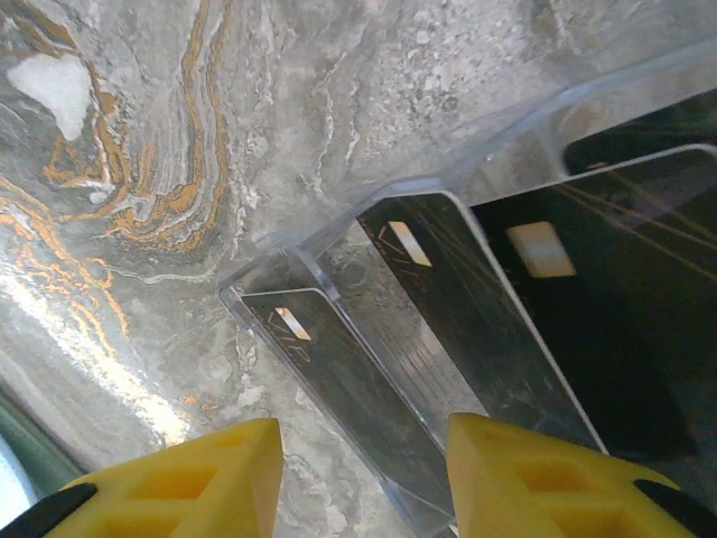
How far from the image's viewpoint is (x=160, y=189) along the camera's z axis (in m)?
0.13

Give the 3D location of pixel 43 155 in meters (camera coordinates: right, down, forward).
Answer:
(-0.088, -0.032, 0.120)

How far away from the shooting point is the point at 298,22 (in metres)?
0.12

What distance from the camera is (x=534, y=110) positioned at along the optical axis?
13.8 cm

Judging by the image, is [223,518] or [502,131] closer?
[223,518]

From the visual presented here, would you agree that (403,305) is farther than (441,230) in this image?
Yes

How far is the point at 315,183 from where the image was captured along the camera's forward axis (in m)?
0.13

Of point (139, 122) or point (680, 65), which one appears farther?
point (680, 65)

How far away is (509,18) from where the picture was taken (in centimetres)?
13.0

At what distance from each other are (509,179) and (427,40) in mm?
50

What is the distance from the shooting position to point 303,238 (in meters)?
0.14

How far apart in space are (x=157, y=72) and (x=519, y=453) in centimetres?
12.7

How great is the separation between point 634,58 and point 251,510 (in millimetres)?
166

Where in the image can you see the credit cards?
(331, 376)

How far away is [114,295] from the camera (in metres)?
0.13

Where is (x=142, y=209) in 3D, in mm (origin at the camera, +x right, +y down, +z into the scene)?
(-63, -18, 127)

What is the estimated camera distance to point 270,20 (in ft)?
0.40

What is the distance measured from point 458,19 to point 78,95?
0.11 meters

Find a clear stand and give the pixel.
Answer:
(504, 140)
